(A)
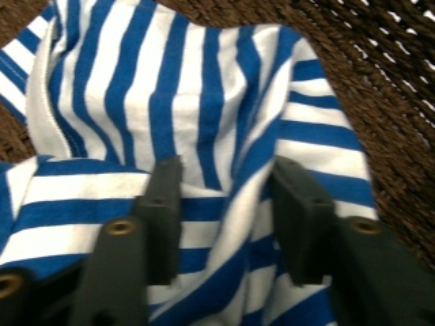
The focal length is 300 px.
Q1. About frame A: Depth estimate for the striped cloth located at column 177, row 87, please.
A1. Roughly 0.128 m.

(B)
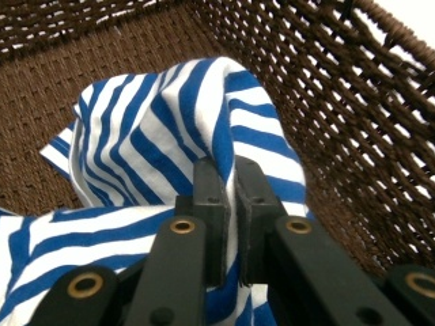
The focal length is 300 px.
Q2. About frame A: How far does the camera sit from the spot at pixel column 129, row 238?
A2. Roughly 0.064 m.

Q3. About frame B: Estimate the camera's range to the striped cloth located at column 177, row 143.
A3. Roughly 0.120 m.

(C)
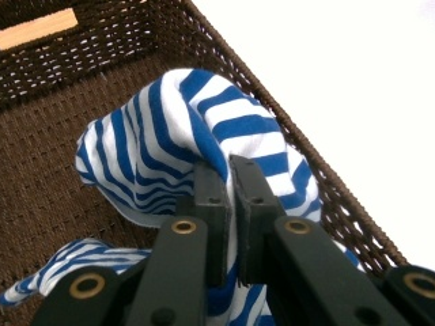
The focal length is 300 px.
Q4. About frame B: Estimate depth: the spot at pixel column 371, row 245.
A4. Roughly 0.203 m.

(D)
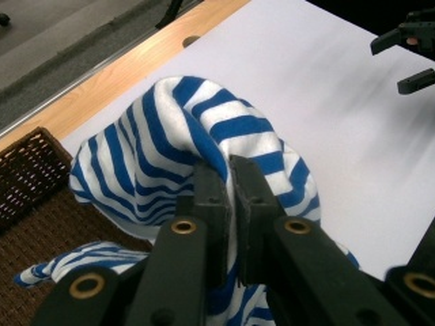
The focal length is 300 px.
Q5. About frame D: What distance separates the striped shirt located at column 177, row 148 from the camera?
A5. Roughly 0.111 m.

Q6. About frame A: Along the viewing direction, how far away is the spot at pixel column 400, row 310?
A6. Roughly 0.048 m.

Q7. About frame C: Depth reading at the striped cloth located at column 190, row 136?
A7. Roughly 0.102 m.

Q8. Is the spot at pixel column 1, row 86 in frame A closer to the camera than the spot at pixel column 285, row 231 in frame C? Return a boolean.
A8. False

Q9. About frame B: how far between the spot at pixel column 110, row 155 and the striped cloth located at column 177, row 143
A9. Roughly 0.055 m.

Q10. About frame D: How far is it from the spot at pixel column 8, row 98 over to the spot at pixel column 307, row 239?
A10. Roughly 1.513 m.

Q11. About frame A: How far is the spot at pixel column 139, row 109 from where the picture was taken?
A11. Roughly 0.122 m.

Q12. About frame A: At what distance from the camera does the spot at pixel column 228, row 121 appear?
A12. Roughly 0.124 m.

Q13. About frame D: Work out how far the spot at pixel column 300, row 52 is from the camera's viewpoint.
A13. Roughly 0.588 m.

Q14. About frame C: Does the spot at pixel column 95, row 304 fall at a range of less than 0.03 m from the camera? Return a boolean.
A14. False

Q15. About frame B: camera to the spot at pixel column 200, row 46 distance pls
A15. Roughly 0.273 m.

